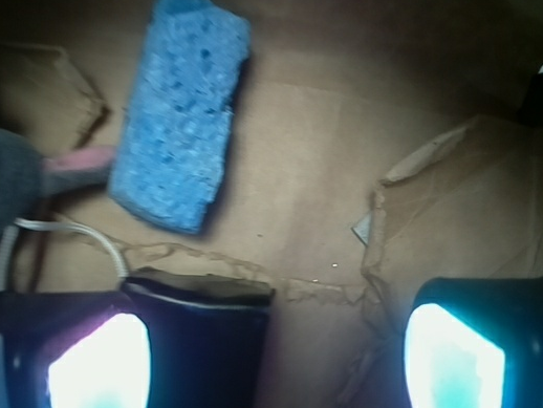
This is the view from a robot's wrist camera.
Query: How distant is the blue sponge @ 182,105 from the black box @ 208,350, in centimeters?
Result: 6.4 centimeters
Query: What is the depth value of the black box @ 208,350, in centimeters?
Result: 8.5 centimeters
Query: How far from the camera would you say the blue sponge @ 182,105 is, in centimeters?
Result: 9.2 centimeters
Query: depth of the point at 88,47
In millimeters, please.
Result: 113 millimeters
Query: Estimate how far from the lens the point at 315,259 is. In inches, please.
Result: 4.3 inches
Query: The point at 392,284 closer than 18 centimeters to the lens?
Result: yes
